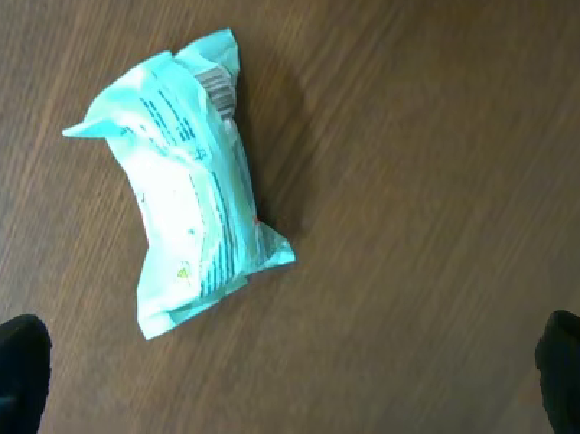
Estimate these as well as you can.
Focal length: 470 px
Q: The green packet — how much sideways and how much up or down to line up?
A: You point straight at the green packet after moving 5.8cm left and 1.3cm up.
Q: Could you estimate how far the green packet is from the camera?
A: The distance from the camera to the green packet is 18.3cm.
